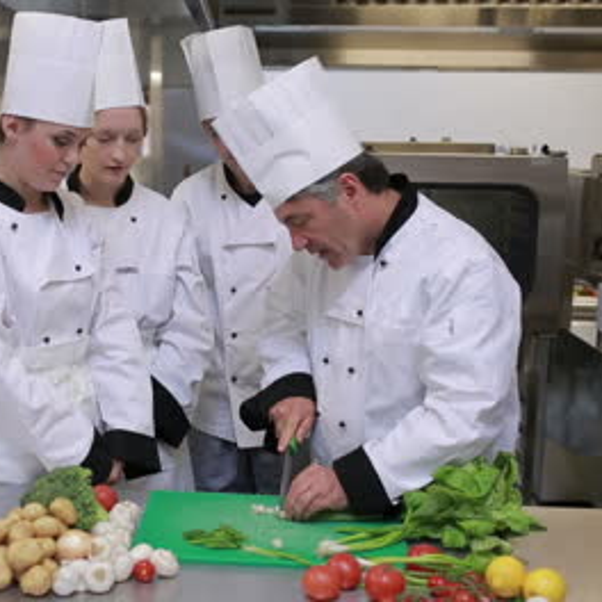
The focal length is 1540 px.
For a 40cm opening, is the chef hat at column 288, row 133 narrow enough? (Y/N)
Y
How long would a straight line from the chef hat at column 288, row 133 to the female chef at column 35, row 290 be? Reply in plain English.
Straight-line distance, the chef hat at column 288, row 133 to the female chef at column 35, row 290: 60cm.
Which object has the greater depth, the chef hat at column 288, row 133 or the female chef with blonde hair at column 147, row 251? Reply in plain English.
Measured from the camera, the farther of the chef hat at column 288, row 133 and the female chef with blonde hair at column 147, row 251 is the female chef with blonde hair.
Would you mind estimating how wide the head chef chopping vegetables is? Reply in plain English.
The estimated width of the head chef chopping vegetables is 50cm.
